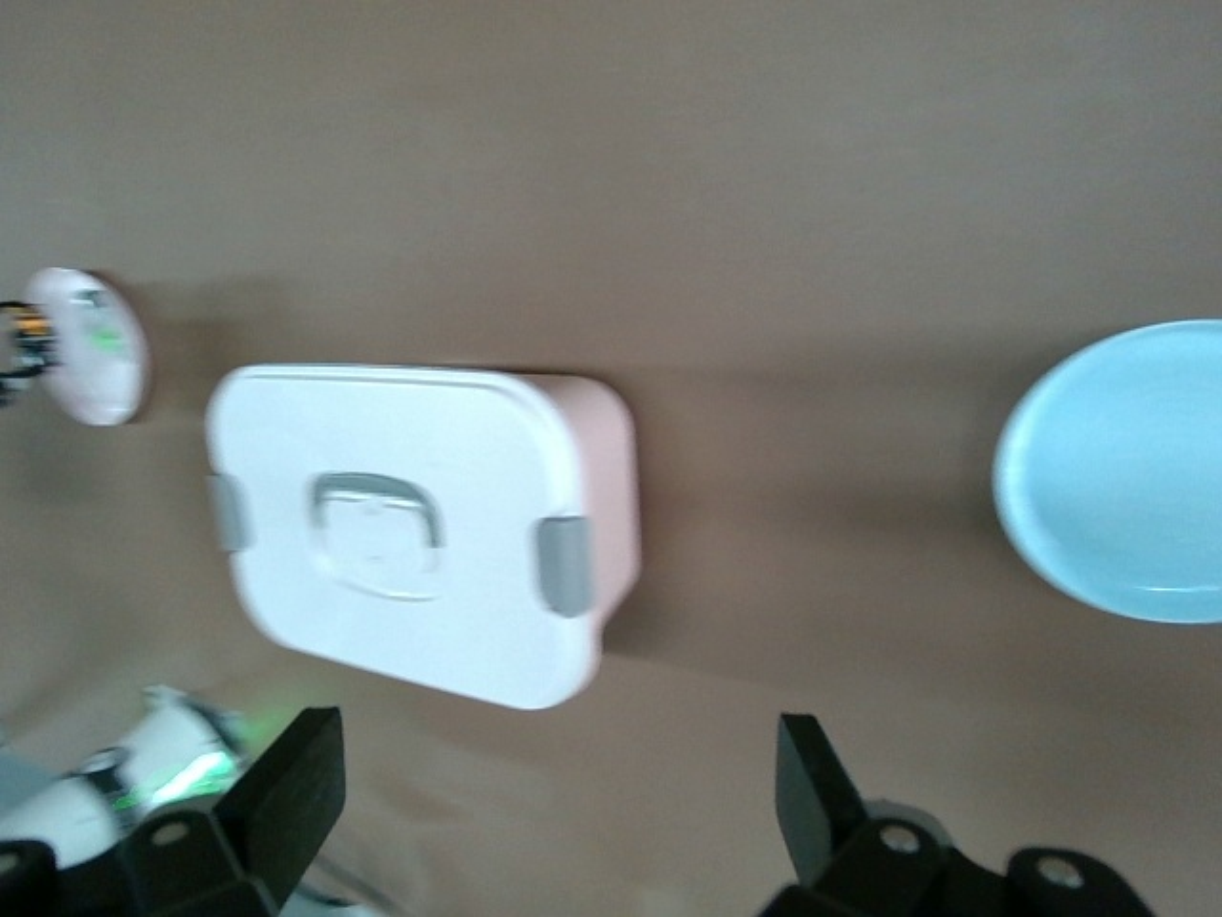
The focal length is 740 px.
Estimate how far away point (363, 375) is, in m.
0.50
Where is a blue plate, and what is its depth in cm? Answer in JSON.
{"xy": [1125, 478], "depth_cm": 44.9}
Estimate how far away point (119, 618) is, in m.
1.04
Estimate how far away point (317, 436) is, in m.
0.53
